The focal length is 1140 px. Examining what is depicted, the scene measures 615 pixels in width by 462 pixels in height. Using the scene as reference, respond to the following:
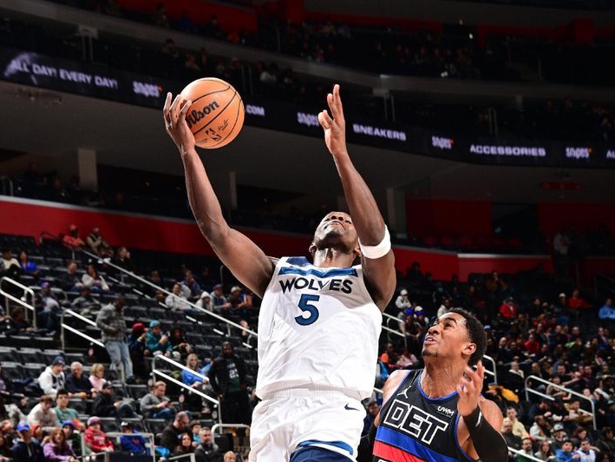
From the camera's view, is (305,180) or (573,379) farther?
(305,180)

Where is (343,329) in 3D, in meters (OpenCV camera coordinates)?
(0.17, 0.46, 5.32)

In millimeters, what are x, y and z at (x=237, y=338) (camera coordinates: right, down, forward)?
(-1249, 1904, 20339)

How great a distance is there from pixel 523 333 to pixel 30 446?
49.9ft

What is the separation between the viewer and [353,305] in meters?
5.42

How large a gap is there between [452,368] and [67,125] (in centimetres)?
2201

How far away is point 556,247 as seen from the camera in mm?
34596

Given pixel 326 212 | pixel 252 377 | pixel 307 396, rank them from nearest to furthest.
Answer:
pixel 307 396 → pixel 252 377 → pixel 326 212

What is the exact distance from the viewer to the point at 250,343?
20.0m

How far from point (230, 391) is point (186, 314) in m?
4.88

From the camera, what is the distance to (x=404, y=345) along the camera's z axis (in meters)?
22.1

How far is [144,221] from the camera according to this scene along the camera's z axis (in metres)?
27.5

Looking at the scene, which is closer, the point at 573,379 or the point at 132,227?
the point at 573,379

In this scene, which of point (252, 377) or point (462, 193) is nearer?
point (252, 377)

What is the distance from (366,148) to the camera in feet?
99.0

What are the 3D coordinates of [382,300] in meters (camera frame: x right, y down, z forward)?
(0.36, 0.34, 5.53)

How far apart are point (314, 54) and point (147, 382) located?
16.5 meters

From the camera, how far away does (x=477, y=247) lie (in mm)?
33938

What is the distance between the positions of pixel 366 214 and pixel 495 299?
23.7m

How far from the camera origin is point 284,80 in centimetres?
2951

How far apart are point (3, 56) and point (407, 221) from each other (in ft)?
51.1

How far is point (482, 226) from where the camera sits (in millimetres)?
36628

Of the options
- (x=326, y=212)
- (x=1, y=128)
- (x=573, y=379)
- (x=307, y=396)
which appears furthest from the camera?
(x=326, y=212)
